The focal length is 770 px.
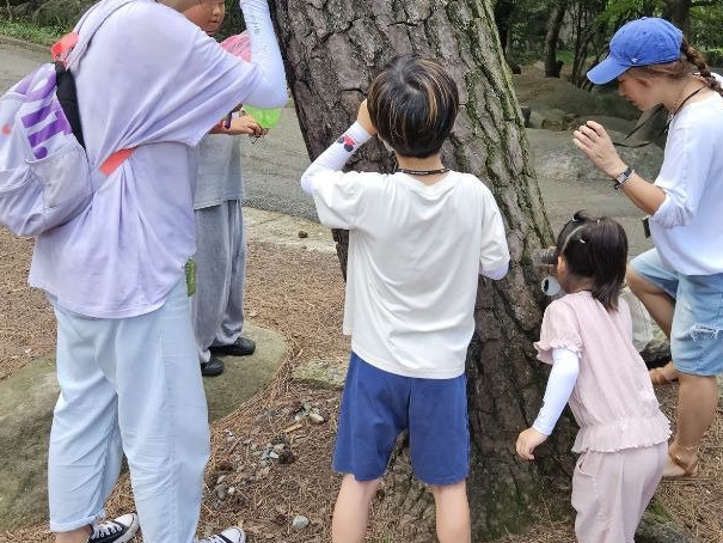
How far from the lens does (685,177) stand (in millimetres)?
2318

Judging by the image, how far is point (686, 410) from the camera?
274cm

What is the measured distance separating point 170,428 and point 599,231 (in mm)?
1338

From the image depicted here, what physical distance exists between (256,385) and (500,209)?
1.68m

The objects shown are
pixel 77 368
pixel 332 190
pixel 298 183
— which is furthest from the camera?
pixel 298 183

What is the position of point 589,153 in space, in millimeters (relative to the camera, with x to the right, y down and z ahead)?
(726, -374, 2359)

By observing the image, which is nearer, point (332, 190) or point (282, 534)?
point (332, 190)

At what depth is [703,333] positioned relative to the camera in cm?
259

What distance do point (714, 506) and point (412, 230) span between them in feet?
5.72

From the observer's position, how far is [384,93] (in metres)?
1.90

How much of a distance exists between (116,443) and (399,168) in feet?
4.14

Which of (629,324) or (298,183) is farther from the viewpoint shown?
(298,183)

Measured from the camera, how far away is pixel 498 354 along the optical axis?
2.42 metres

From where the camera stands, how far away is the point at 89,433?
2.47 meters

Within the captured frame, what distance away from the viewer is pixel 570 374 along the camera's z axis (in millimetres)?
2023

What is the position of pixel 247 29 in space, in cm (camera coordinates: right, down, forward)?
(-31, -68, 217)

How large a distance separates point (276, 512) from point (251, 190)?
476cm

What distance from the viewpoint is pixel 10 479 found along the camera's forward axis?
10.2ft

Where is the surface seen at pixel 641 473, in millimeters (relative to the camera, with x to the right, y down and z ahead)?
(787, 567, 2101)

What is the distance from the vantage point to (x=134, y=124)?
2.01m

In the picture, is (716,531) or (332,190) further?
(716,531)

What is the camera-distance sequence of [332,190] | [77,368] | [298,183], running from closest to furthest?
[332,190]
[77,368]
[298,183]

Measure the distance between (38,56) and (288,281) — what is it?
10.9 m
